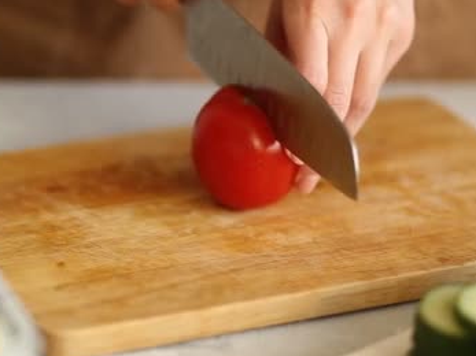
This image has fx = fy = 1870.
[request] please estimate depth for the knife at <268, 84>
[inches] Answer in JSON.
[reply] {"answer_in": 42.4}
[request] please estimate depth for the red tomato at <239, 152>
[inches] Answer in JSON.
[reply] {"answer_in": 42.6}
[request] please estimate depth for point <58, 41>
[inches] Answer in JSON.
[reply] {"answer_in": 55.9}
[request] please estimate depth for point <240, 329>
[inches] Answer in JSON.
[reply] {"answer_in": 39.5}
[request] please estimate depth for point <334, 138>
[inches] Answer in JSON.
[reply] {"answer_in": 40.7}
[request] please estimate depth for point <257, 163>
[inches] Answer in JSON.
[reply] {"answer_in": 42.5}
